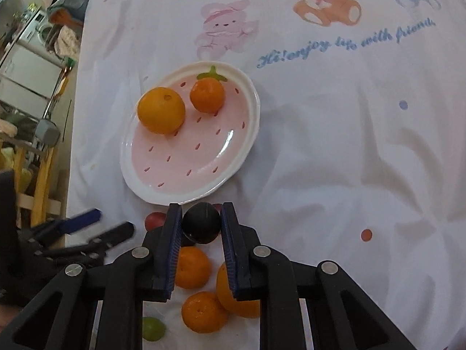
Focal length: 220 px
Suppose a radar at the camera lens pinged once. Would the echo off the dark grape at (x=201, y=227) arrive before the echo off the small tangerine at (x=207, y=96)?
yes
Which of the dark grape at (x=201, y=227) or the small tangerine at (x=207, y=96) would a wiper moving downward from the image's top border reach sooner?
the small tangerine
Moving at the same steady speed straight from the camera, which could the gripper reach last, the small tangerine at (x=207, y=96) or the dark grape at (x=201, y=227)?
the small tangerine
